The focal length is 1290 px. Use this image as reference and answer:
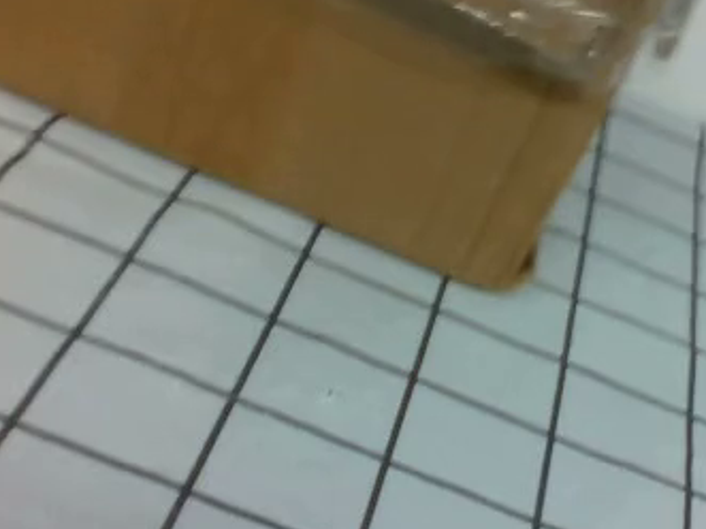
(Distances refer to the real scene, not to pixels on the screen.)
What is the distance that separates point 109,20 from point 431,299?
139mm

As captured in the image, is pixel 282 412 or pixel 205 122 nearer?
pixel 282 412

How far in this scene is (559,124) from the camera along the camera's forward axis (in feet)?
1.342

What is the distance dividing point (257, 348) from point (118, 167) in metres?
0.091

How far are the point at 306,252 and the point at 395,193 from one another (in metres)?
0.037

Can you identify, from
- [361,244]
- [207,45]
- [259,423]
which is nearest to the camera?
[259,423]

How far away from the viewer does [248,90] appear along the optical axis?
0.430 metres

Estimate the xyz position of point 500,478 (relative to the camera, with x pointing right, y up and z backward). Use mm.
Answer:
(44, -65, -387)

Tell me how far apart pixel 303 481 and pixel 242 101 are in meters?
0.137

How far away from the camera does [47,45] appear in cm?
44.1

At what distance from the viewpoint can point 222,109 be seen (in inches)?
17.23

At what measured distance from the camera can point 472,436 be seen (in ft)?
1.307

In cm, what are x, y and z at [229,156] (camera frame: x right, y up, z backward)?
(-4.2, 3.7, -44.9)

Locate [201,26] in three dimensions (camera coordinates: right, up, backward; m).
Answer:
(-0.047, 0.075, -0.419)

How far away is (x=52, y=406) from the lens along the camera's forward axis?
0.354m

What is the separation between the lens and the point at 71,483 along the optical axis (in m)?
0.336

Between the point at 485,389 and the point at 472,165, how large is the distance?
0.242 ft

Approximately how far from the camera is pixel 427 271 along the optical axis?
45.9 centimetres

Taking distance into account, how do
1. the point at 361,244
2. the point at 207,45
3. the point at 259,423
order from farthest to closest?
the point at 361,244 → the point at 207,45 → the point at 259,423

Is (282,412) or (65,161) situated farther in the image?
(65,161)

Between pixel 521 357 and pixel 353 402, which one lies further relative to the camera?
pixel 521 357

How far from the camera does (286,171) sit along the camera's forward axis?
447mm

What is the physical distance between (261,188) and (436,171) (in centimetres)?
6.4
